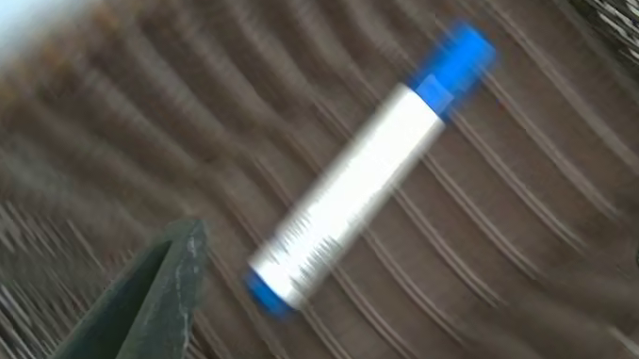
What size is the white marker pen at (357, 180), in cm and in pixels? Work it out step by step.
True size ≈ 15.2 cm
Edge pixels: (259, 303), (478, 33)
Apparent size = √((478 - 259)² + (303 - 33)²) = 348 px
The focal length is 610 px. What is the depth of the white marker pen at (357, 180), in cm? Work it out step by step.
Distance = focal length × true size / apparent size = 610 × 15.2 / 348 = 26.6 cm
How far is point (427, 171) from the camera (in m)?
0.27
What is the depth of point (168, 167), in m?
0.27
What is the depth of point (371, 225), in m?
0.27
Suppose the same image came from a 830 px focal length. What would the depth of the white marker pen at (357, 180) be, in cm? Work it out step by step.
Distance = focal length × true size / apparent size = 830 × 15.2 / 348 = 36.3 cm
